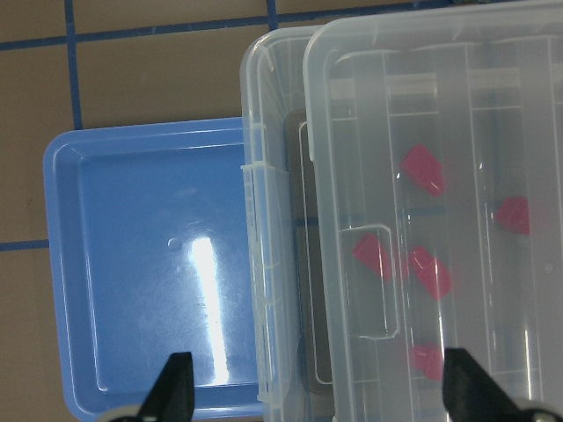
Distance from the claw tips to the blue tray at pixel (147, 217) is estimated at 36.8 cm.
